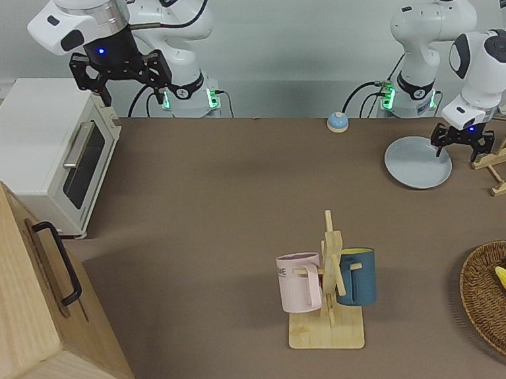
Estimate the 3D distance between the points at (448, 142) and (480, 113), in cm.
14.3
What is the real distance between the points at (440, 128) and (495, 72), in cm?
22.3
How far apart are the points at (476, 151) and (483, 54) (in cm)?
29.7
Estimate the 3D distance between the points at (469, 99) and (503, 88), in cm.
7.3
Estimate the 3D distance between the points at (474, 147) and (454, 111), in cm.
16.1
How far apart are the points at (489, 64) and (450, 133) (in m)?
0.231
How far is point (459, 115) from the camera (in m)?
0.942
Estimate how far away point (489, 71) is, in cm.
85.5
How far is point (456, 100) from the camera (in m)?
0.963
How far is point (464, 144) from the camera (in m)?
1.063
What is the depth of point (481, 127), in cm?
99.0
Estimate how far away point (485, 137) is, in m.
1.041
